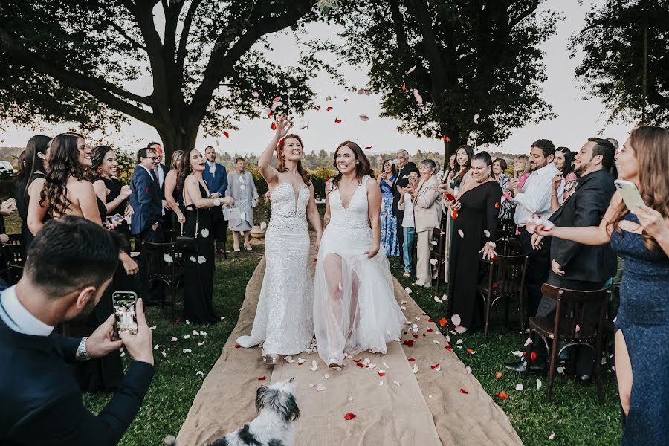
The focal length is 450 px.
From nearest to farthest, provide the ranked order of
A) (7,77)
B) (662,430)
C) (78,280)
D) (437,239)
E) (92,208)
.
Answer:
(78,280), (662,430), (92,208), (437,239), (7,77)

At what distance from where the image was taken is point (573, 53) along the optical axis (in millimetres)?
17703

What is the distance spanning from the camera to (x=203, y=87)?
46.9 ft

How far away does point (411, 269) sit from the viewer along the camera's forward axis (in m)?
8.70

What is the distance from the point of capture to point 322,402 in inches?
147

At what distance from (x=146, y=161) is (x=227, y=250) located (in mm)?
4365

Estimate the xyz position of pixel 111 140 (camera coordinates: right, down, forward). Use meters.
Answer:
(-7.96, -2.93, 16.02)

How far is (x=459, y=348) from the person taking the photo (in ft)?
16.4

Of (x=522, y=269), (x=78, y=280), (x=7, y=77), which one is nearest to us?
(x=78, y=280)

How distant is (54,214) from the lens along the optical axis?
11.2 ft

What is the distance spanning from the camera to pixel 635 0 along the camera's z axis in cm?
1588

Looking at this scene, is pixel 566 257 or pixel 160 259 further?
pixel 160 259

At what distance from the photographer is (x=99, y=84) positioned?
43.8 ft

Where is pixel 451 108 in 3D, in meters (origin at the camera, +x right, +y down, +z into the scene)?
(3.87, -3.80, 14.85)

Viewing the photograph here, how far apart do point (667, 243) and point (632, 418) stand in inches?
35.8

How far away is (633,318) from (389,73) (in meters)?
15.9

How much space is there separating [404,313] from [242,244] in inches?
258

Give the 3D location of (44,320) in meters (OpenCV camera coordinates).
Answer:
(-0.87, 0.29, 1.35)

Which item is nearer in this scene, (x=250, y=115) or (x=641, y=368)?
(x=641, y=368)

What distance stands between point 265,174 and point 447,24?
14.1 metres

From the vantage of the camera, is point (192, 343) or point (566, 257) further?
point (192, 343)

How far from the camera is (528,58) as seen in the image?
1677 centimetres

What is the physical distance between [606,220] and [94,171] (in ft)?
17.3
